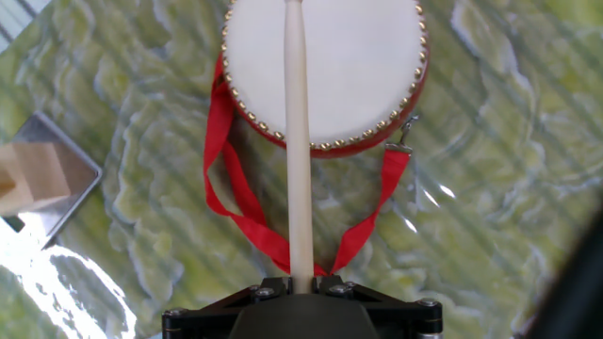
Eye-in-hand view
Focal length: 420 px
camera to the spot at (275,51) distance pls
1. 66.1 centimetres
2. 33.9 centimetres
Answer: 2
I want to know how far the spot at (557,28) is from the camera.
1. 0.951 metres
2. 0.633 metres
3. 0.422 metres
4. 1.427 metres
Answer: 3
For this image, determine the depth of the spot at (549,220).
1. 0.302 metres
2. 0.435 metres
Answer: 2
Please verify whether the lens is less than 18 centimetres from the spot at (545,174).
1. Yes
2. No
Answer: 2
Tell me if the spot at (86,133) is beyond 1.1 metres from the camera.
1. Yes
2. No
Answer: 2
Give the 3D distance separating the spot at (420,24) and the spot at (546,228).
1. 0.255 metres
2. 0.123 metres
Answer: 1
